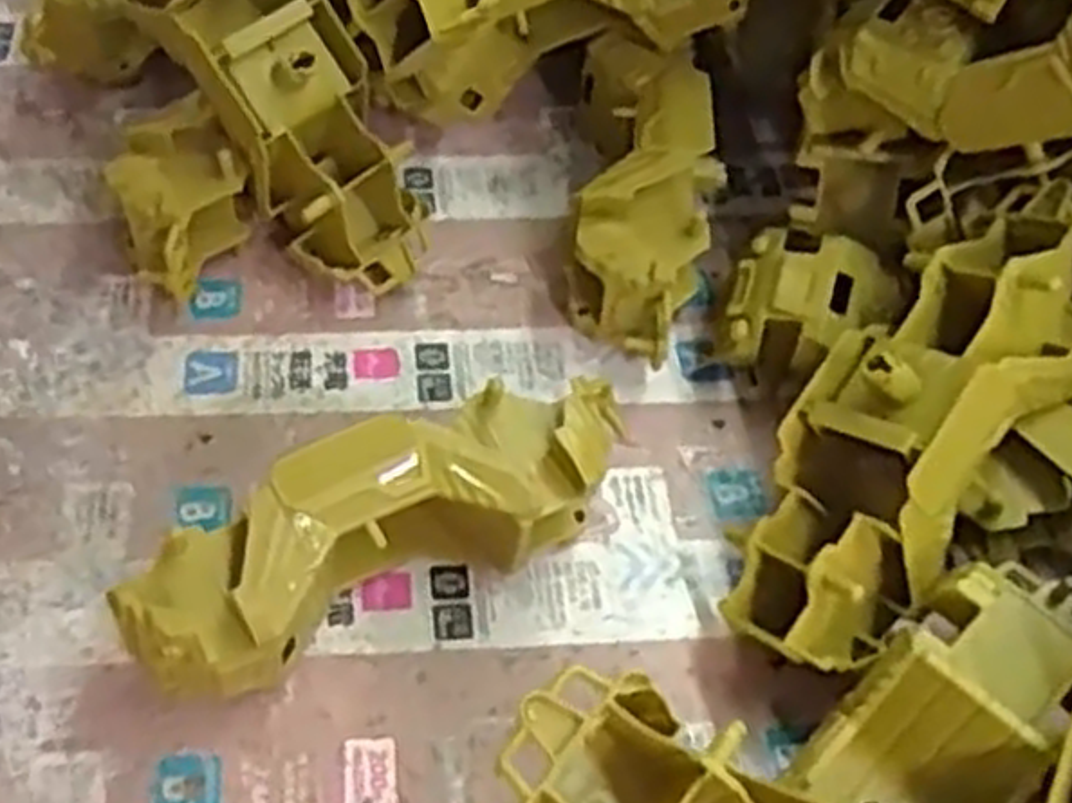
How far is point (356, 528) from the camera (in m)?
0.389
